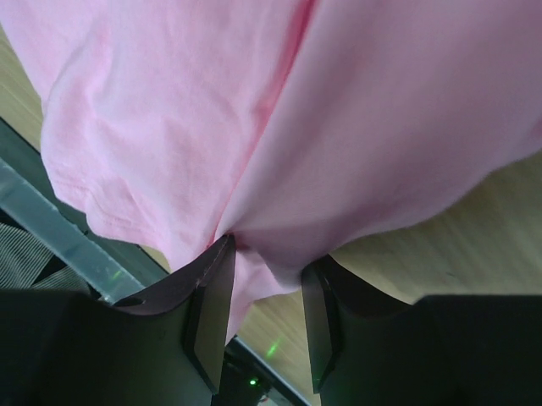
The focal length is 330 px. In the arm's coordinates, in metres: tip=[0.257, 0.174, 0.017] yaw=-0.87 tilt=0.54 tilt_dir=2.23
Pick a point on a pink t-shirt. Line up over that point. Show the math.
Pink t-shirt: at (380, 101)
Spot straight below the gripper: (266, 242)
Offset right in the image ≈ 0.028 m
Offset up in the image ≈ 0.071 m
Image right, in the arm's axes = (cos(yaw), sin(yaw)) = (cos(-0.87), sin(-0.87)) = (0.645, -0.764)
Image up, in the arm's axes = (-sin(yaw), cos(yaw)) = (0.764, 0.645)
Move = offset right * image right + offset up * image up = 0.028 * (0.645, -0.764) + 0.071 * (0.764, 0.645) = (0.072, 0.024) m
Goal = tip + move = (0.257, 0.174) + (0.072, 0.024) = (0.329, 0.198) m
Length of the move = sqrt(0.072^2 + 0.024^2) = 0.076 m
Lined up already (within 0.02 m)? 0.076 >= 0.02, so no
